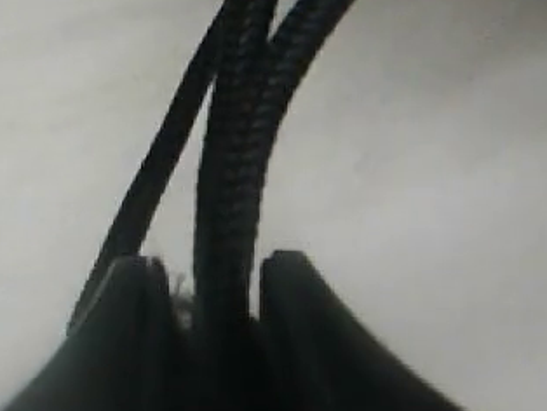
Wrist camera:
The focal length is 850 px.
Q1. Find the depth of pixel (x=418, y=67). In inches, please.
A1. Looks like 12.9 inches.

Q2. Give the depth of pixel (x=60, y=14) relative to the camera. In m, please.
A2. 0.302 metres, roughly.

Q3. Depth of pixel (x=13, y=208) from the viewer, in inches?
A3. About 11.3 inches from the camera.

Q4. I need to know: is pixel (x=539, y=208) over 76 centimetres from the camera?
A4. No.

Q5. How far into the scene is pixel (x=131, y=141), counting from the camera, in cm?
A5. Its depth is about 30.0 centimetres.

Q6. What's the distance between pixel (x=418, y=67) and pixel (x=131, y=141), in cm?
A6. I'd say 11.3 centimetres.

